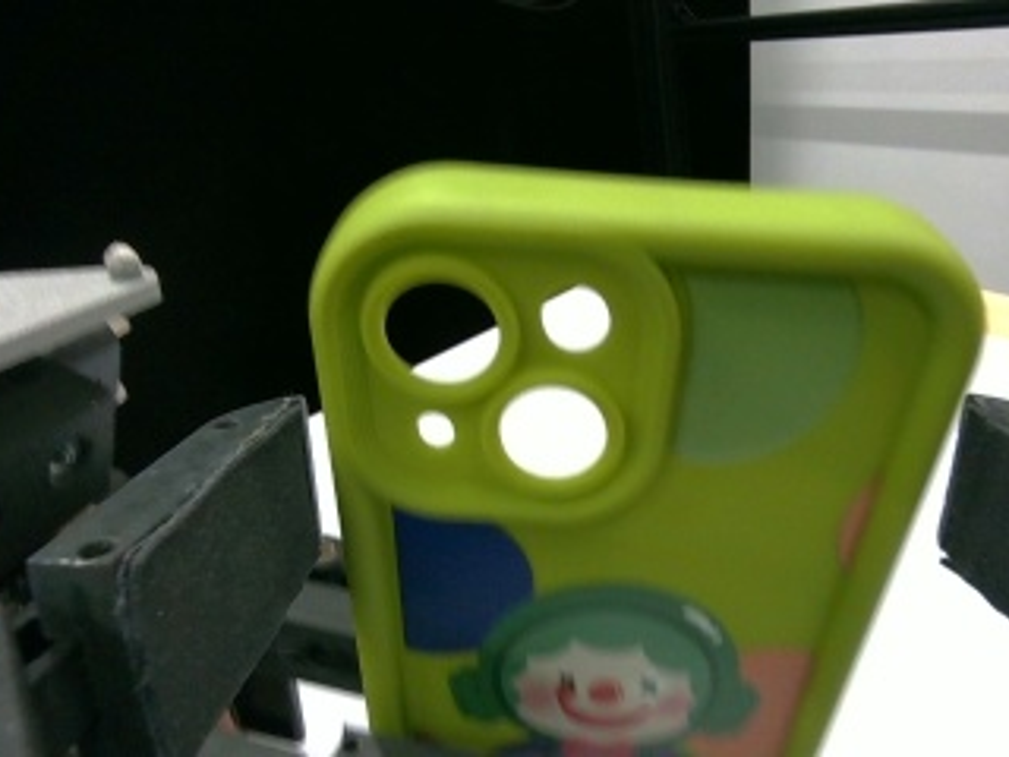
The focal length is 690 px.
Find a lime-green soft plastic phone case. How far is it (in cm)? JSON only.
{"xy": [629, 487], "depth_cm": 7.0}
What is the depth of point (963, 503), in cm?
10.4
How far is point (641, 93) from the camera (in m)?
1.48
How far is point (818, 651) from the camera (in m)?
0.08
